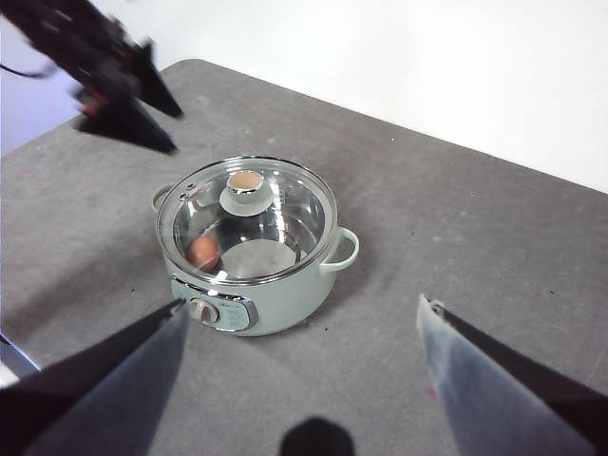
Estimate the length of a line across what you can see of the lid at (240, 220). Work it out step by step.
True size ≈ 23.6 cm
Edges: (157, 220), (336, 220)
Size in the image = 336 - 157 = 179 px
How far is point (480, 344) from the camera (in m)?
0.102
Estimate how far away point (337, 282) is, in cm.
66.0
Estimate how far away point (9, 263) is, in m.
0.677
